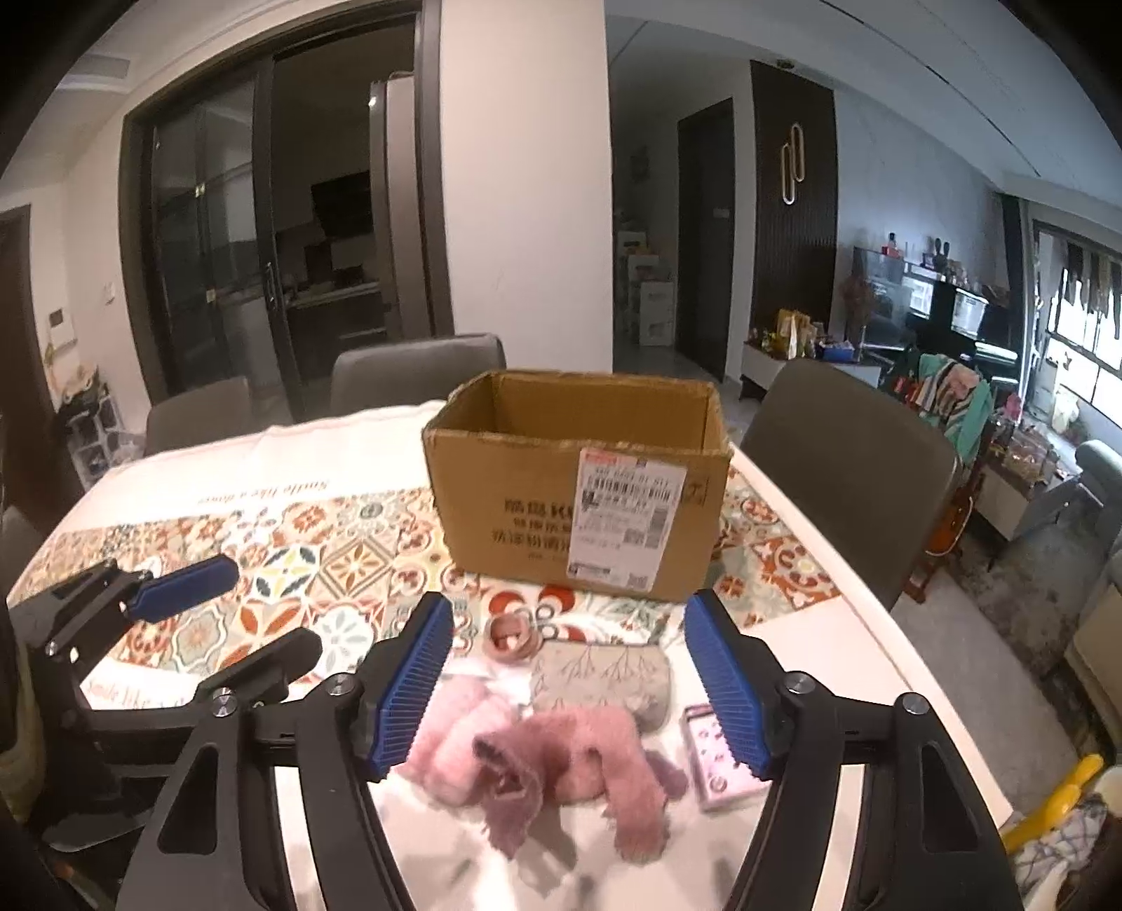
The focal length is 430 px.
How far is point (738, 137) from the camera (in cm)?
189.0
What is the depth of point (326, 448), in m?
0.64
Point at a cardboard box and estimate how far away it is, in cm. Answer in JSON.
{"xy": [516, 441], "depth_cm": 29.9}
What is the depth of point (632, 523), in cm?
31.6
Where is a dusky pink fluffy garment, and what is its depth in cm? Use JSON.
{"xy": [566, 754], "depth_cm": 21.3}
